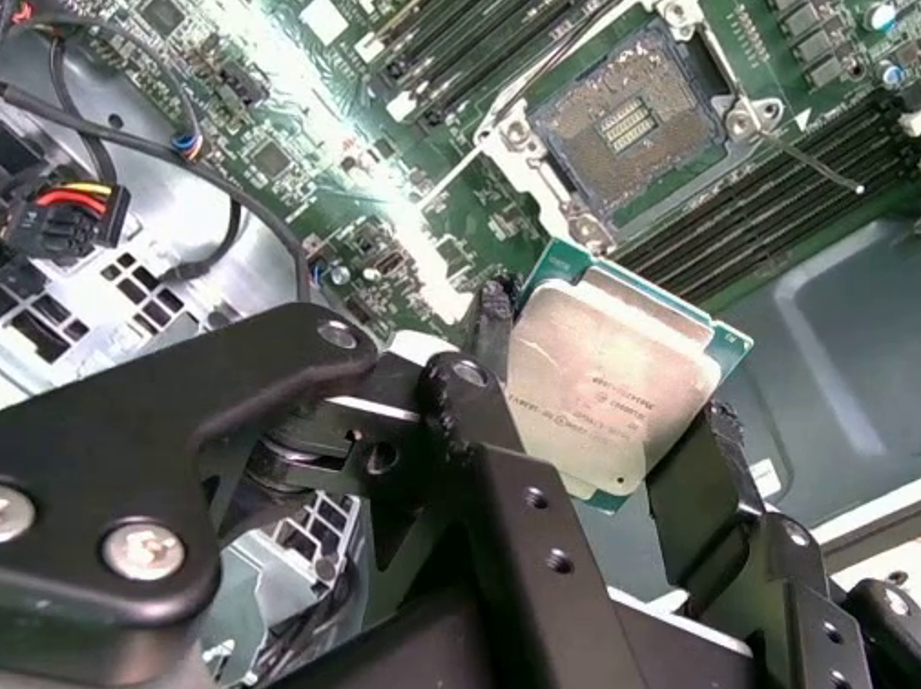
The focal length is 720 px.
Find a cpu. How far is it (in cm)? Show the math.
Position in the image: (613, 400)
Edge pixels: (510, 332), (684, 429)
Size in pixels = √((684 − 510)² + (429 − 332)²) = 199 px
True size ≈ 4.1 cm
Depth = focal length × true size ÷ size in pixels = 720 × 4.1 ÷ 199 = 14.8 cm
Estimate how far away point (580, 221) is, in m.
0.293
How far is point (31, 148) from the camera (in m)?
0.239
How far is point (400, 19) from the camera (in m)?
0.255
